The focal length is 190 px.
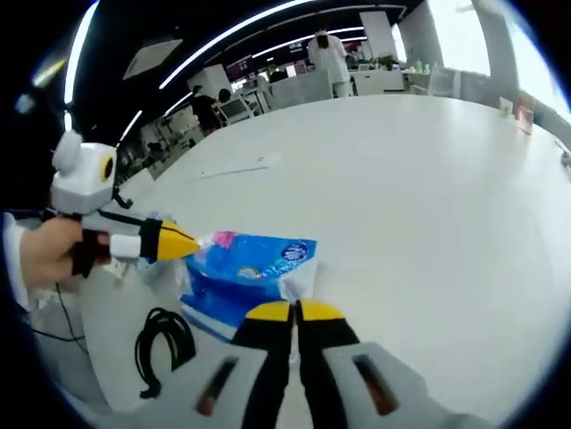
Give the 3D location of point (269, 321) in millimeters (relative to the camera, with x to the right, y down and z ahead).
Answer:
(-12, 55, 88)

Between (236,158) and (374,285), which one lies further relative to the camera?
(236,158)

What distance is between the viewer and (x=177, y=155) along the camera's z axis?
14.143ft

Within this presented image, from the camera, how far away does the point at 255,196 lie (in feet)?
0.967

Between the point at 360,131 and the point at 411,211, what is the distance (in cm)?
25.7

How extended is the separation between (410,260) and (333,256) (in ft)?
0.245

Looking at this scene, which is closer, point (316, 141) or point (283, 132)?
point (316, 141)

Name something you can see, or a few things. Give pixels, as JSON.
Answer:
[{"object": "coiled black cable", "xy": [161, 343]}]

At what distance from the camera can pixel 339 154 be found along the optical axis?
31.2 cm

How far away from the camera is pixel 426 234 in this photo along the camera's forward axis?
5.94 inches

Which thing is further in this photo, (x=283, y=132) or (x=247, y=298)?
(x=283, y=132)

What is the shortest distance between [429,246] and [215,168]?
19.66 inches

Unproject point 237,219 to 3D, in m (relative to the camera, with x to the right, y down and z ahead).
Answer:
(-0.081, 0.003, 0.264)

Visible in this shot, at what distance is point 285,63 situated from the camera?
2.310m

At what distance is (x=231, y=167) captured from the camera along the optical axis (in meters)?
0.424

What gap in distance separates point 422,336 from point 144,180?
2415 mm

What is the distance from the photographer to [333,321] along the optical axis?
0.088 m

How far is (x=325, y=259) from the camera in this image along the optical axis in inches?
6.82
